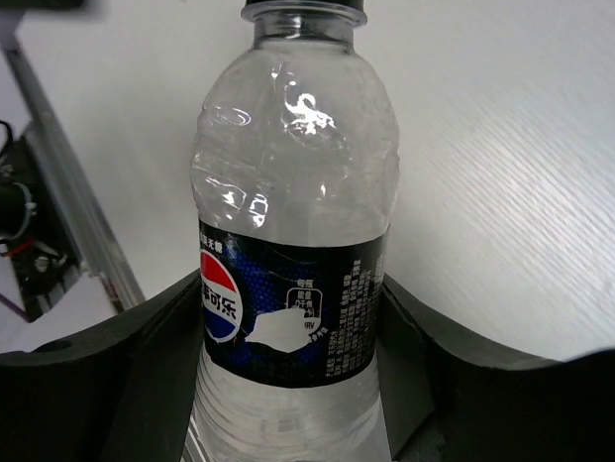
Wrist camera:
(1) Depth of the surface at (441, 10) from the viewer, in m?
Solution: That's 0.271 m.
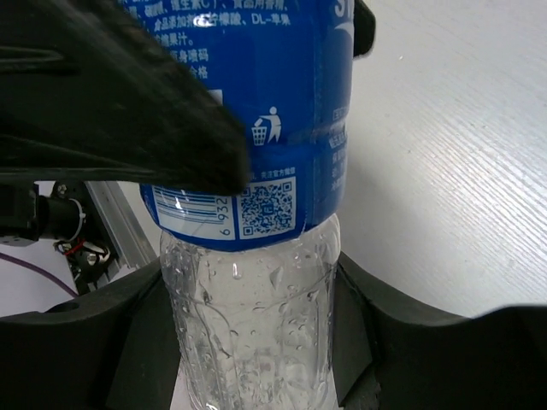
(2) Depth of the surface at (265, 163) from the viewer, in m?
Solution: That's 0.068 m.
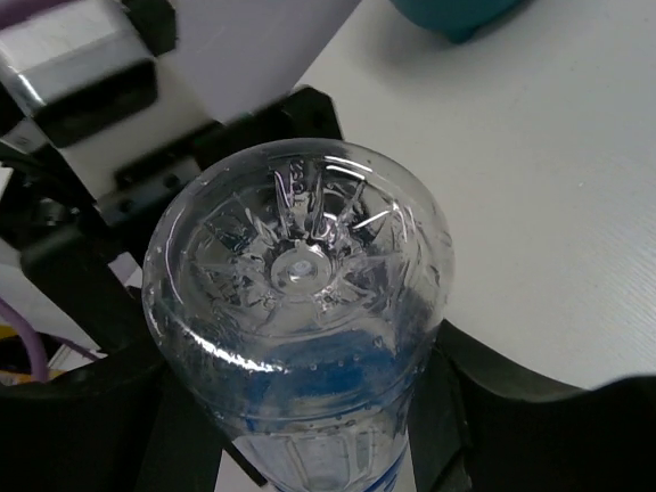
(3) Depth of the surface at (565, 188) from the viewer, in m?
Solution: That's 0.379 m.
